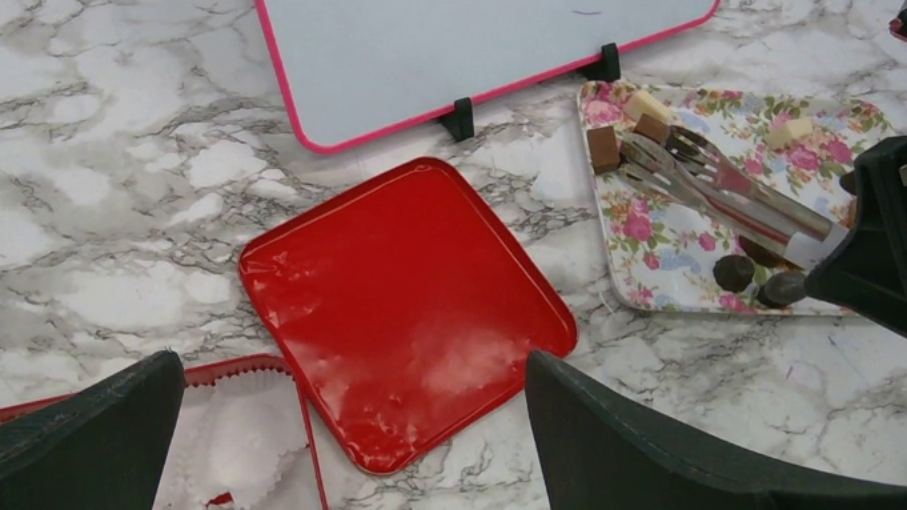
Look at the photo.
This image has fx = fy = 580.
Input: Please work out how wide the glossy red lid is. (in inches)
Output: 7.5
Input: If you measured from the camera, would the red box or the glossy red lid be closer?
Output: red box
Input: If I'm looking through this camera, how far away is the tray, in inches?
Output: 17.6
